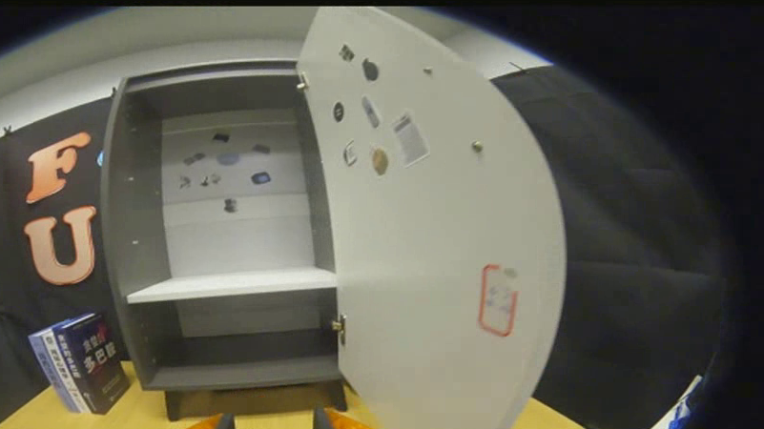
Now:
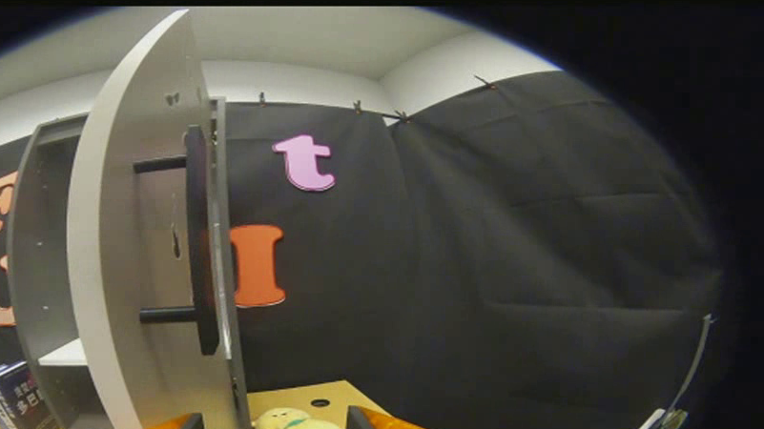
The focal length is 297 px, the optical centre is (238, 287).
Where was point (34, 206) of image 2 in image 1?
[126, 147]
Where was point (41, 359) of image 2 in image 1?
[130, 296]
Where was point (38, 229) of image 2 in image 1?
[130, 166]
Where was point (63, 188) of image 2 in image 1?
[148, 131]
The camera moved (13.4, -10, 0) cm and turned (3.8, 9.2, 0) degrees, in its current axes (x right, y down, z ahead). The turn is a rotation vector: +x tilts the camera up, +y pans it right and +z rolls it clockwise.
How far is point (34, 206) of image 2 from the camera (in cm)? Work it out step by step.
Same point in image 1: (126, 147)
Lens distortion: too large to triangulate
Depth ≈ 49.0 cm
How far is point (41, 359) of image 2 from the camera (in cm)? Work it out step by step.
Same point in image 1: (130, 296)
Lens distortion: too large to triangulate
Depth ≈ 47.5 cm
